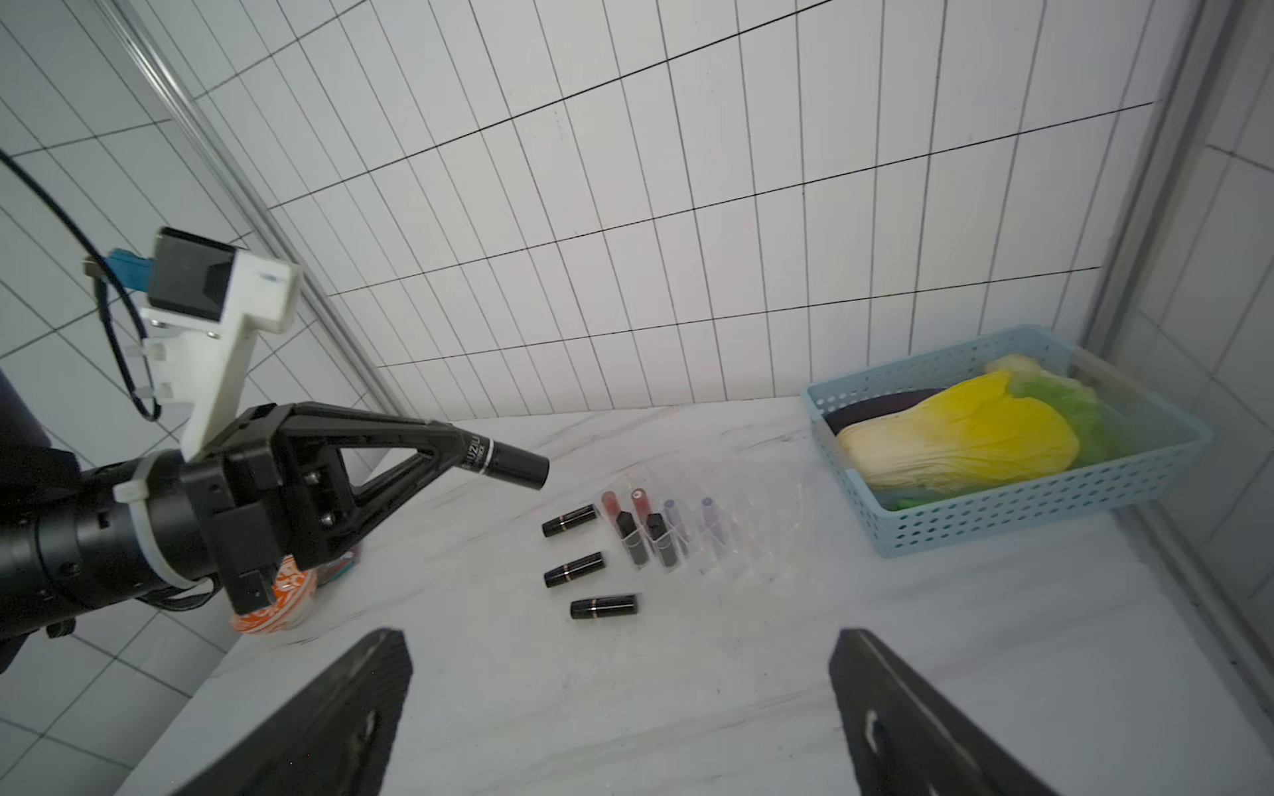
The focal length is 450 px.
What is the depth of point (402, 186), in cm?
68.9
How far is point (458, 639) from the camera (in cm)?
56.2
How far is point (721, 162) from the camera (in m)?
0.569
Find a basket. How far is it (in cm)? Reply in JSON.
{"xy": [1037, 507], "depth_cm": 43.7}
